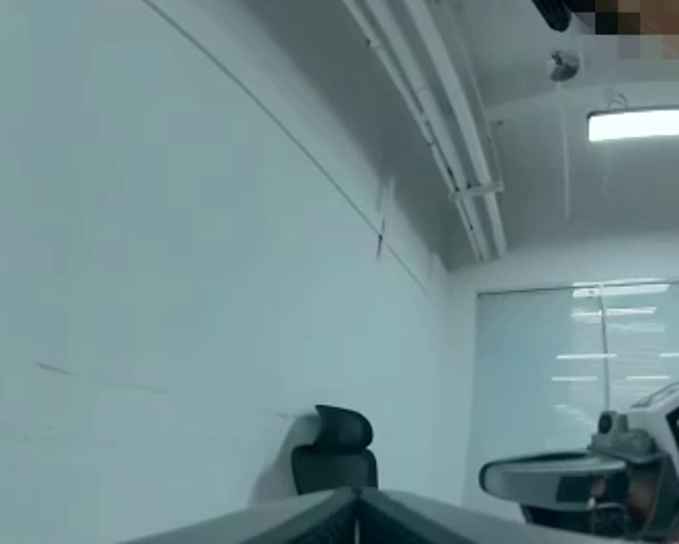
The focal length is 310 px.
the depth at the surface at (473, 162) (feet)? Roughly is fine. ~6 feet
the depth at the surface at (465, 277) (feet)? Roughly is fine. ~9 feet
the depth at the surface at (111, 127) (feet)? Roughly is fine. ~2 feet
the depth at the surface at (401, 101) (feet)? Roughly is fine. ~9 feet
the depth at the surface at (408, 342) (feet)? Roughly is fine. ~6 feet
